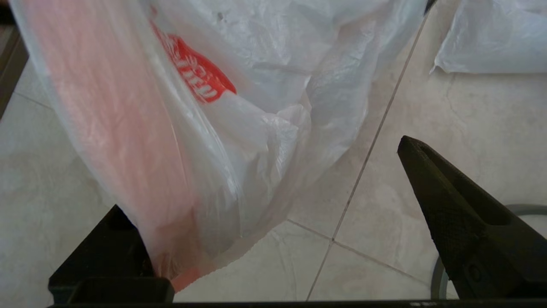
**Question:** Please compare the surface at (497, 19) and the surface at (68, 232) and say which is nearer to the camera.
**Answer:** The surface at (497, 19).

**Question:** Give me the depth of the surface at (260, 289). (in centimeters)
**Answer:** Approximately 39.8cm.

**Question:** Calculate the distance from the surface at (68, 232) to the surface at (507, 81). (in centimeters)
**Answer:** Approximately 70.7cm.

